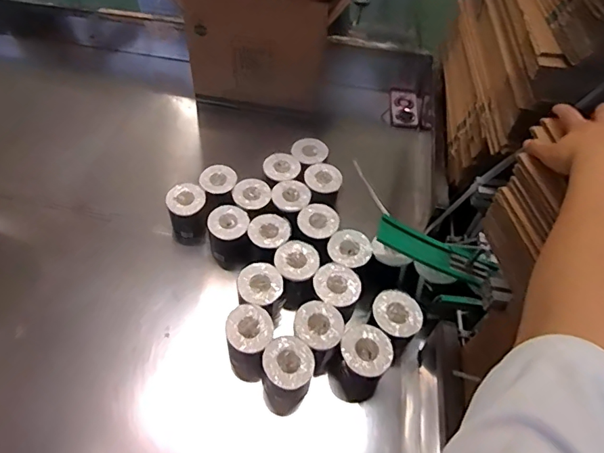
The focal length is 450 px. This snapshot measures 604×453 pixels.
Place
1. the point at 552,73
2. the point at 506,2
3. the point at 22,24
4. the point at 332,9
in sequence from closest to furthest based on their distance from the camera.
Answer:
1. the point at 552,73
2. the point at 506,2
3. the point at 332,9
4. the point at 22,24

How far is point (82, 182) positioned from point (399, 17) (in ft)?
6.083

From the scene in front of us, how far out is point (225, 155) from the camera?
4.587 ft

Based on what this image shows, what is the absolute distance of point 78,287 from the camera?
1.010 m

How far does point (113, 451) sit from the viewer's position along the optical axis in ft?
2.868

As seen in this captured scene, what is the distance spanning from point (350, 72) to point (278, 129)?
0.957ft

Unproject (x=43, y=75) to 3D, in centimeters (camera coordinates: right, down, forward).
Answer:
(-94.5, -55.2, 149.7)

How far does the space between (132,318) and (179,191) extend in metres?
0.308

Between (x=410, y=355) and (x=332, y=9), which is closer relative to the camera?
(x=410, y=355)

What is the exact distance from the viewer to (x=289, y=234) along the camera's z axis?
1027mm

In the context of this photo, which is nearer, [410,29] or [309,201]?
[309,201]

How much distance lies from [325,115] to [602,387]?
4.287ft

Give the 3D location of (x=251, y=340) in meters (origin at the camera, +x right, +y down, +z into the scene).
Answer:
(-0.100, 0.214, 0.889)

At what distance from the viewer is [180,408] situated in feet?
3.052

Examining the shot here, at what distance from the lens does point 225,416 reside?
0.940 m

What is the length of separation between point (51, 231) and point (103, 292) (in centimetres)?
27.8

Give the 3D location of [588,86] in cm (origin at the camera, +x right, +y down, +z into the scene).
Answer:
(41.2, -20.9, 70.6)

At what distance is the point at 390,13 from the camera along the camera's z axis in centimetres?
232.3

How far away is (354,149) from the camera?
1.282 metres

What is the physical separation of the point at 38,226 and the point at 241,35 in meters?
0.756

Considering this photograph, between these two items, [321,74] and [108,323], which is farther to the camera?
[321,74]

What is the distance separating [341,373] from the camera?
981 millimetres

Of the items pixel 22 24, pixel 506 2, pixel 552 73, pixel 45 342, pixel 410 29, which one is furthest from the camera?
pixel 410 29
